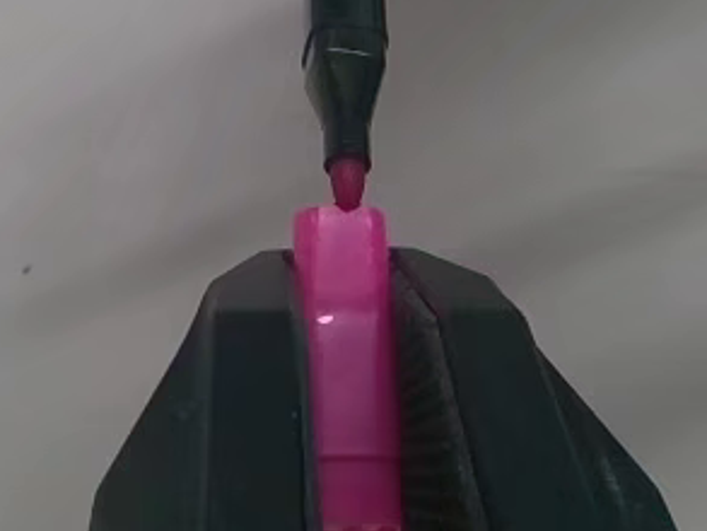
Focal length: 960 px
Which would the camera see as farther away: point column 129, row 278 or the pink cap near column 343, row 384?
point column 129, row 278
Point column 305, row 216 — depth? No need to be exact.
about 10 centimeters
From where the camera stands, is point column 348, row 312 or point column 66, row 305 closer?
point column 348, row 312
